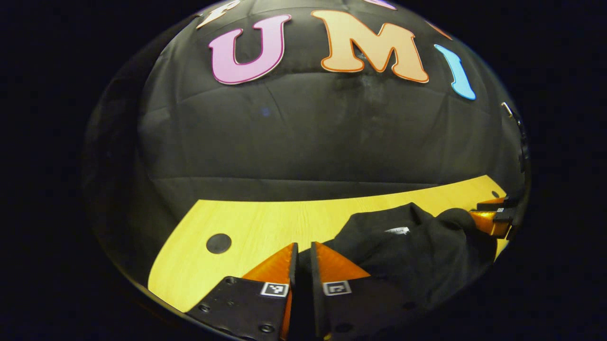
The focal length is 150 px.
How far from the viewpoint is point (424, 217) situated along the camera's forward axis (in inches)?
7.59

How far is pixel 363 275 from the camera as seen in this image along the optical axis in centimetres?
6.9

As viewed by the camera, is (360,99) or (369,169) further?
(369,169)

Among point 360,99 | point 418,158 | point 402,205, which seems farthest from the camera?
point 418,158

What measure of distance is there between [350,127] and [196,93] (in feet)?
1.688

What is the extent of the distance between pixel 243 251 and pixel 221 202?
0.161m

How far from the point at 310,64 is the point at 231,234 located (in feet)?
1.535

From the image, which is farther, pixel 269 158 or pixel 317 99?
pixel 269 158

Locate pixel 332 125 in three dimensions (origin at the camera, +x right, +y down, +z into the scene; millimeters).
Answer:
(75, -138, 371)

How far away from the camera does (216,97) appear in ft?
1.149

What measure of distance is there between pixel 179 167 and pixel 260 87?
0.433 m

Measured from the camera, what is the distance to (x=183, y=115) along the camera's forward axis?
1.189 ft

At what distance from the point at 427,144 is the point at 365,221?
0.369m

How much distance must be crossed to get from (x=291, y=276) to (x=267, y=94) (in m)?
0.423

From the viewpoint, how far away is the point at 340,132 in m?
0.378

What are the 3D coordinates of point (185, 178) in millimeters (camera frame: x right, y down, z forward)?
(-446, 26, 440)

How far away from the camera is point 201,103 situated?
354mm

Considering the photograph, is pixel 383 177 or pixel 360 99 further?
pixel 383 177

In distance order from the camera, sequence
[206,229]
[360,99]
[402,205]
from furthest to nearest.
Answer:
1. [360,99]
2. [402,205]
3. [206,229]

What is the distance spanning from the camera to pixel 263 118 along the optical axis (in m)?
0.376

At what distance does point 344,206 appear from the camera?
288 millimetres

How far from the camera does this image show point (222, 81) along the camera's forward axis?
12.94 inches

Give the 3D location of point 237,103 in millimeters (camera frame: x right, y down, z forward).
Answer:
(-188, -222, 360)
